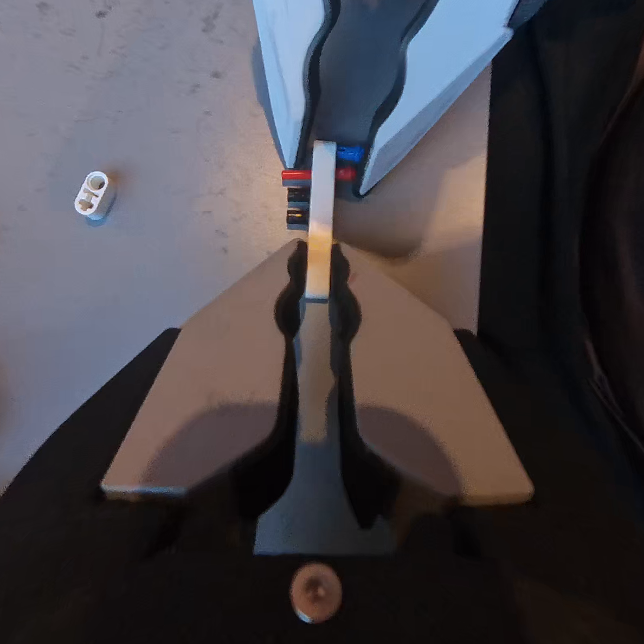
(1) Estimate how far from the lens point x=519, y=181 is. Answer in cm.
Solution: about 24.8cm
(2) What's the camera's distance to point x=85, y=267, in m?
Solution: about 0.149m
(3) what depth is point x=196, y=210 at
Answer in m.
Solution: about 0.151m
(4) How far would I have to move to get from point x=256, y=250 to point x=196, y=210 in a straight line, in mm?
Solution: about 26mm
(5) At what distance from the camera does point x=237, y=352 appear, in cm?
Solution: about 9.0cm
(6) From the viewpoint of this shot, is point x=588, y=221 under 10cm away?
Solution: no
